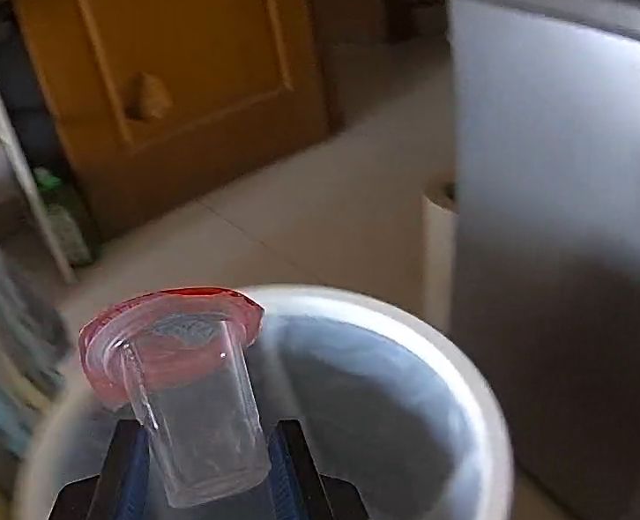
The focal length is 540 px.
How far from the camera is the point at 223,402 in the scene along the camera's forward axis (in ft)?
0.374

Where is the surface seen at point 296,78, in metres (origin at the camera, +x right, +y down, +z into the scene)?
(-0.051, -0.519, 1.495)

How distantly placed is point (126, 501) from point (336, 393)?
28.0 cm

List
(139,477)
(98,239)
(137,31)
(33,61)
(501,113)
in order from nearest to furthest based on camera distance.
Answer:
(139,477) → (501,113) → (33,61) → (137,31) → (98,239)

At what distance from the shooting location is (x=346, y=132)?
1.724 metres

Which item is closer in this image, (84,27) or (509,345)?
(509,345)

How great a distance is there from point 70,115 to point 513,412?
1089 mm

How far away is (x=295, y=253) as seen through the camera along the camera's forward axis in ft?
3.945

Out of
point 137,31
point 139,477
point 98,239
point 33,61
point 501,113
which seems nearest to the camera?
point 139,477

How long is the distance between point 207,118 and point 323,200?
1.210ft

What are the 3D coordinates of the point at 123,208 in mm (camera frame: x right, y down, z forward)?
(-490, -136, 1306)

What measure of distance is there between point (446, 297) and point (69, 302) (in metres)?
0.811

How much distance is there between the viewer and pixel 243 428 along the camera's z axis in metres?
0.116

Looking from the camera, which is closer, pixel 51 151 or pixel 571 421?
pixel 571 421

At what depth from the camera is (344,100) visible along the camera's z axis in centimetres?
197.5

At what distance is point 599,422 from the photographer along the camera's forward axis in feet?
1.747

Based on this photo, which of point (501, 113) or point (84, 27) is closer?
point (501, 113)

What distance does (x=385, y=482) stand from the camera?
1.198 feet

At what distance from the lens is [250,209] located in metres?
1.377

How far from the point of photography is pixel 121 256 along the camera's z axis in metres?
1.260

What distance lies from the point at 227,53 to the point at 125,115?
12.58 inches

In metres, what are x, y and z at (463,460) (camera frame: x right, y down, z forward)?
(0.076, 0.098, 0.257)

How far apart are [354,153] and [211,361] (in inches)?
59.80
